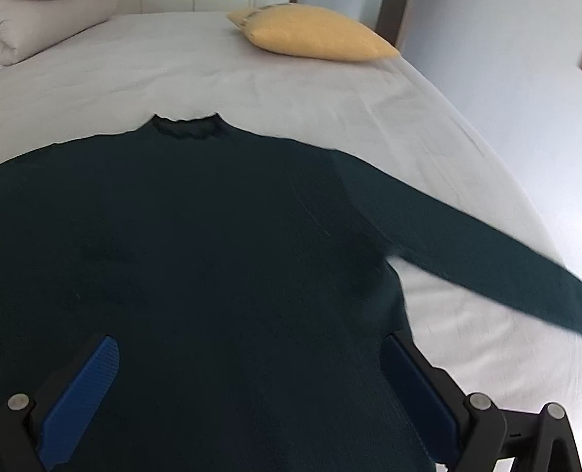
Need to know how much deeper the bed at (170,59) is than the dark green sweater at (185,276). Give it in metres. 0.392
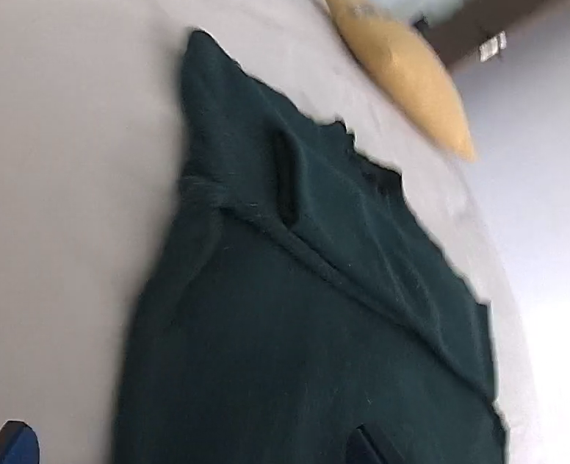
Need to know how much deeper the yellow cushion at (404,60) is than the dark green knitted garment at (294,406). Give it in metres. 0.585
